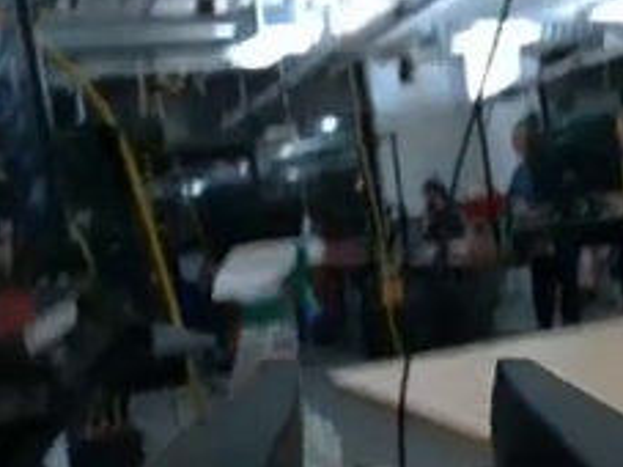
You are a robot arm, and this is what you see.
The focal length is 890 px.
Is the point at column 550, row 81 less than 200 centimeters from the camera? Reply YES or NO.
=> NO
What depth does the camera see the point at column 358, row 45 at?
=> The depth is 562 centimeters.
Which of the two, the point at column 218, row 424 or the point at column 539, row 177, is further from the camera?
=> Probably the point at column 539, row 177.
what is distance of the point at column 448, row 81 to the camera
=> 564 centimeters from the camera.
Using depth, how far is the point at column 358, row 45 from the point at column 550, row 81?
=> 120 centimeters or so.
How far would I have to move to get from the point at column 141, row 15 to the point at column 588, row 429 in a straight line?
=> Close to 536 centimeters.
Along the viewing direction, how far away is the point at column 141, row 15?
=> Roughly 518 centimeters.
